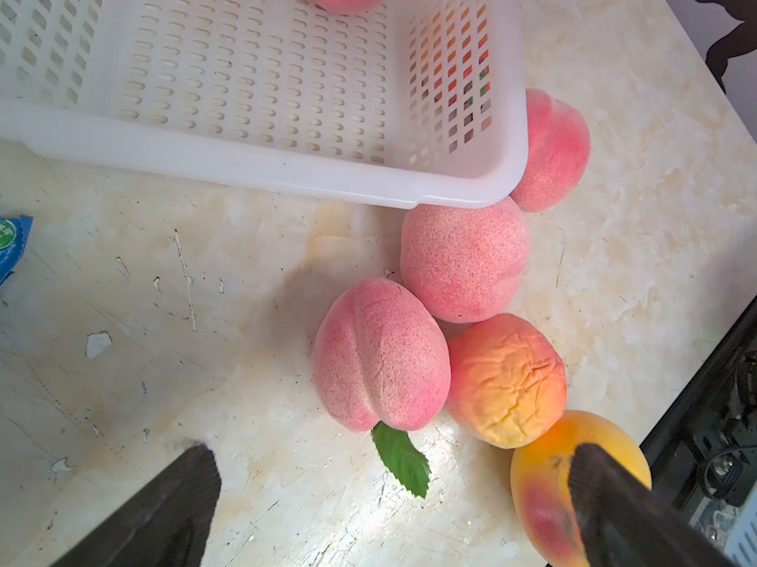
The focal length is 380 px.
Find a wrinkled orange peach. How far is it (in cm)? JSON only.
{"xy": [507, 388], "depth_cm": 20.5}
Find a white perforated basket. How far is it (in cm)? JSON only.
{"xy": [43, 37], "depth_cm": 18.7}
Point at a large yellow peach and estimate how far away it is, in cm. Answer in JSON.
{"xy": [541, 503], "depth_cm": 21.1}
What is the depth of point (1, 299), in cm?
19.3
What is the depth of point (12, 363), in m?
0.19
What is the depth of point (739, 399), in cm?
33.1
